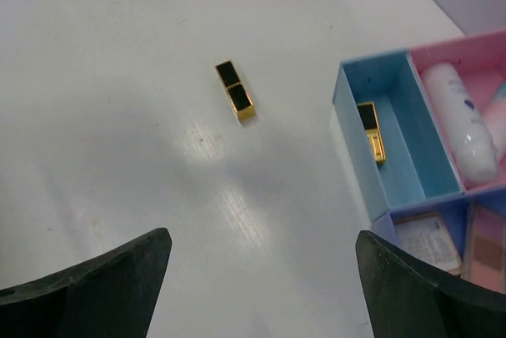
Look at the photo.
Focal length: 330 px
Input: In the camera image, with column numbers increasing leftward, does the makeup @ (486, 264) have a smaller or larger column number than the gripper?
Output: Smaller
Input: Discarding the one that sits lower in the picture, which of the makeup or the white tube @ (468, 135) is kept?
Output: The white tube
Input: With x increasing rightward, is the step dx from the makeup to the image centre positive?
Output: No
